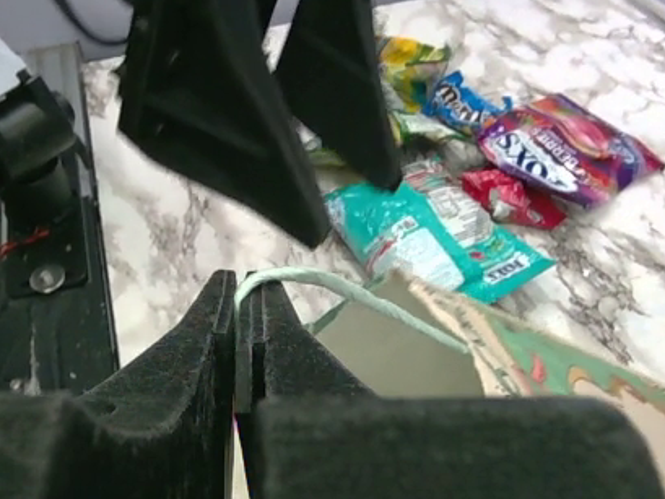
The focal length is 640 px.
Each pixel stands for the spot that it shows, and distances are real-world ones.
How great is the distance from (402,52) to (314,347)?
0.630 m

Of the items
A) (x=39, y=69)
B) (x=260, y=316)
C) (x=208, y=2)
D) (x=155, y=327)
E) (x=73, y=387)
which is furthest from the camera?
(x=39, y=69)

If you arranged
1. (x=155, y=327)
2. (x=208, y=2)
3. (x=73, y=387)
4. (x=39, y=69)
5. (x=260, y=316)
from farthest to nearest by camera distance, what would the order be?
(x=39, y=69) > (x=155, y=327) > (x=73, y=387) > (x=208, y=2) > (x=260, y=316)

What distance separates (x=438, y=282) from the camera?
1.703 feet

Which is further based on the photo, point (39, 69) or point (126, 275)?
point (39, 69)

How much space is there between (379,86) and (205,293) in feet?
0.476

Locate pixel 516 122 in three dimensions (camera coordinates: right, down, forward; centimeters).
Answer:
(17.8, -12.4, 63.3)

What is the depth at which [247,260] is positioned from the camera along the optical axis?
0.569m

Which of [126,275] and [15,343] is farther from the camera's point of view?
[126,275]

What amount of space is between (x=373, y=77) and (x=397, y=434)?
222 millimetres

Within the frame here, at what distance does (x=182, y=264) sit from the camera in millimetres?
564

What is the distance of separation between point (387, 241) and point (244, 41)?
35.3 cm

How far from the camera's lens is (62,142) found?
51.4 centimetres

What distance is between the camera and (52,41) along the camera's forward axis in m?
0.768

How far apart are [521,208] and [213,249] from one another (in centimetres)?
27.5

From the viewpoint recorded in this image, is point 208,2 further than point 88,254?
No

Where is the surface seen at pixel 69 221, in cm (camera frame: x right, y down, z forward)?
(-24.7, -2.5, 58.0)

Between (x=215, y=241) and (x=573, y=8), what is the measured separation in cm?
57.4

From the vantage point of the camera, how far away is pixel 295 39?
255 mm

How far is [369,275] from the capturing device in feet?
1.791

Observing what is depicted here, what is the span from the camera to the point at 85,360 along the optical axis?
50.2 cm

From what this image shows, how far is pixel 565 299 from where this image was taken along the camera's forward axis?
55.1 centimetres

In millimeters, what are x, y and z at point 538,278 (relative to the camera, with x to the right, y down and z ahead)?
(174, 24, 563)
